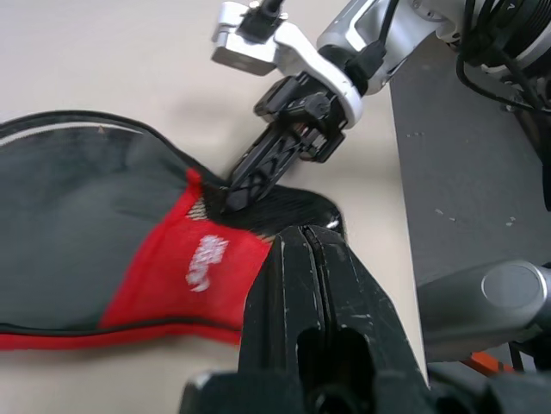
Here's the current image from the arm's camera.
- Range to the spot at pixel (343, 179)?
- 29.8 centimetres
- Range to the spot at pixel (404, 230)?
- 26.6 centimetres
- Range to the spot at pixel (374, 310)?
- 6.4 centimetres
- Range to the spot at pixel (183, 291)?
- 19.9 centimetres
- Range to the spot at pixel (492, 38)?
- 23.1 centimetres
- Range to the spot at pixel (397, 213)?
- 27.9 centimetres
